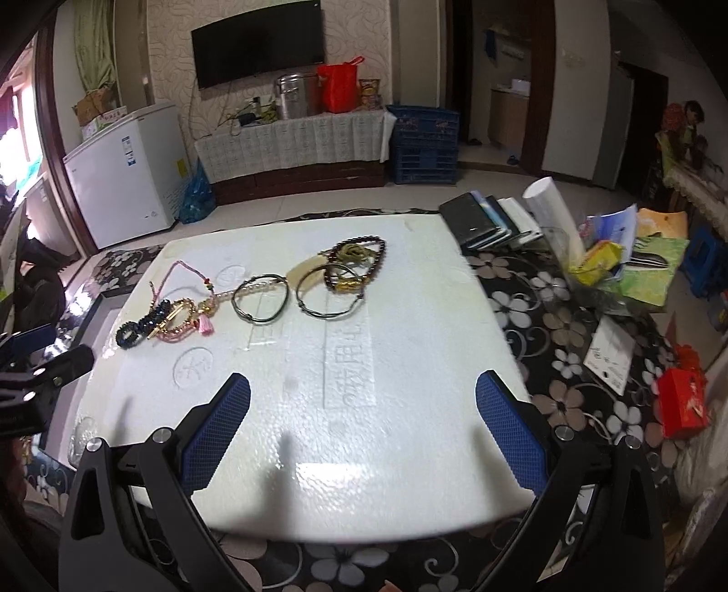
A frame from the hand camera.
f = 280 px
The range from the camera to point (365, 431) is 13.7 cm.
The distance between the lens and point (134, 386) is 15.1 cm.
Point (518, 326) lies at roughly 29.7 cm from the camera.
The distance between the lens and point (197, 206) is 150.5 cm.
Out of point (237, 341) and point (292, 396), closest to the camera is point (292, 396).
